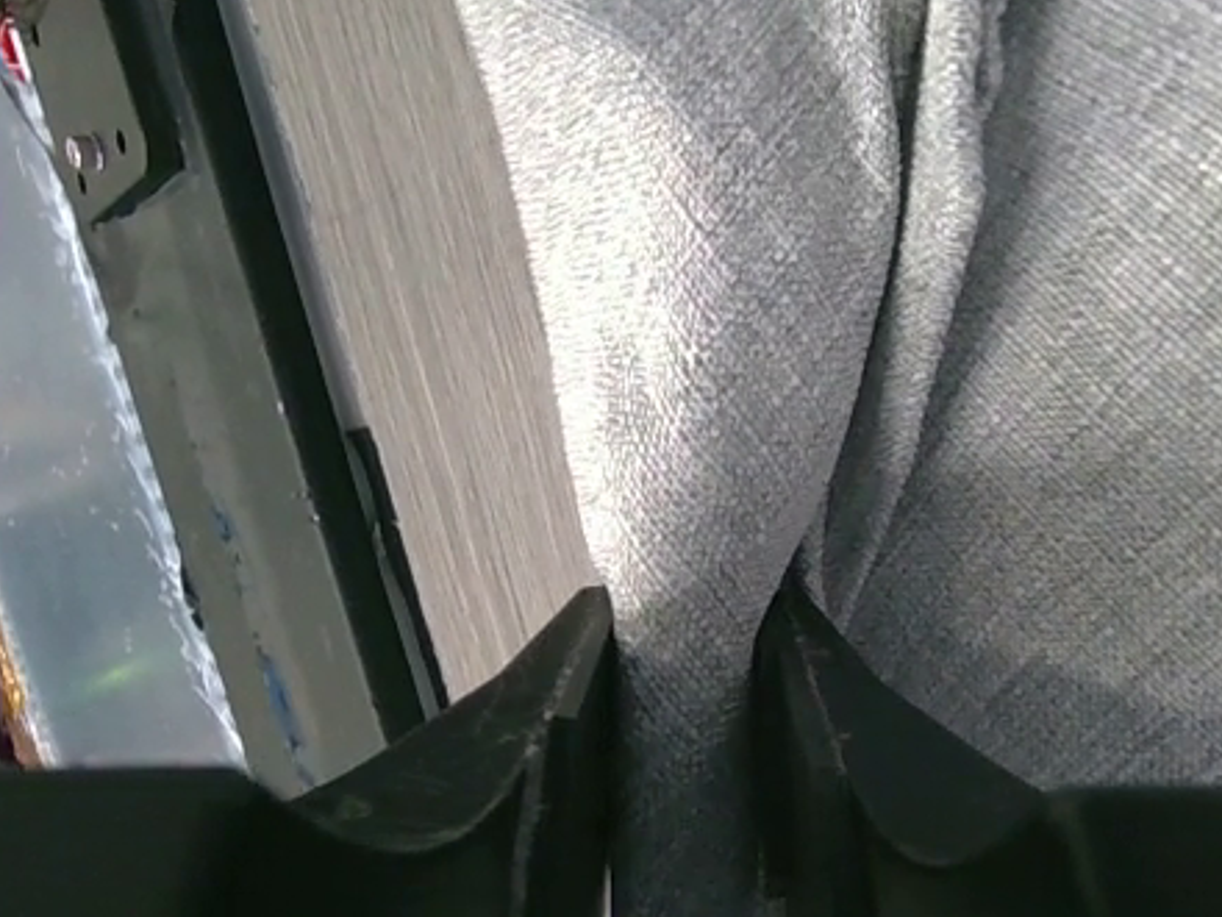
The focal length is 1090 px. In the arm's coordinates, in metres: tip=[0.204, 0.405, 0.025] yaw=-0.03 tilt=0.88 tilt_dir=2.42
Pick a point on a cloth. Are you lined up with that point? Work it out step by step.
Cloth: pixel (1067, 234)
Where the gripper would land if it went straight down: (755, 588)
Offset right in the picture ≈ 0.043 m
Offset up in the picture ≈ 0.055 m
Picture right, in the arm's axes = (cos(yaw), sin(yaw)) = (cos(-0.03), sin(-0.03)) = (1.000, -0.030)
Picture up, in the arm's axes = (-sin(yaw), cos(yaw)) = (0.030, 1.000)
Move = offset right · picture right + offset up · picture up = 0.043 · (1.000, -0.030) + 0.055 · (0.030, 1.000) = (0.045, 0.054) m
Target = tip + move = (0.204, 0.405) + (0.045, 0.054) = (0.249, 0.459) m
Length of the move = √(0.045² + 0.054²) = 0.070 m
Lined up (within 0.02 m)? 0.070 ≥ 0.02, so no
